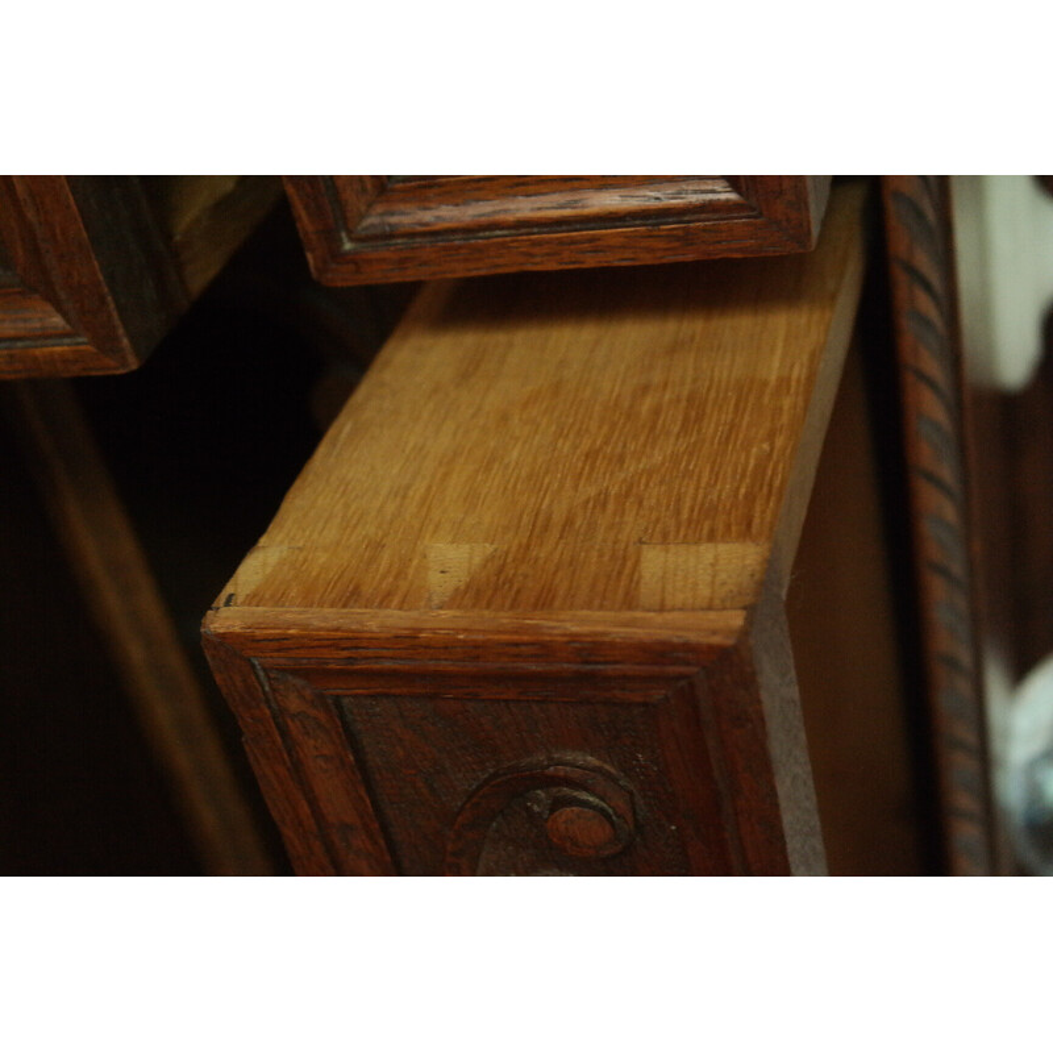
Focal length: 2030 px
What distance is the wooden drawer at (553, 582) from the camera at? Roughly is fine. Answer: 48 cm
